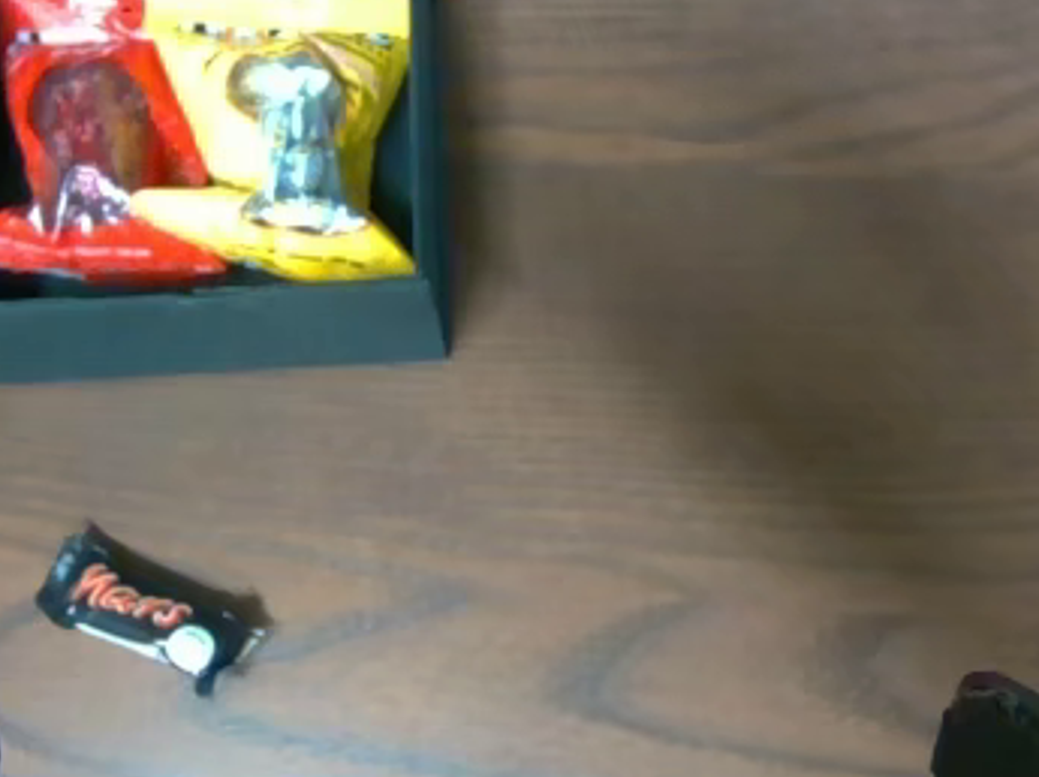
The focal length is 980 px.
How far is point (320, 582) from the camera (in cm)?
37.0
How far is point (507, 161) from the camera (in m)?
0.418
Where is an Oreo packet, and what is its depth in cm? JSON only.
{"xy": [115, 597], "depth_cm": 35.5}
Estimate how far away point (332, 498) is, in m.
0.379
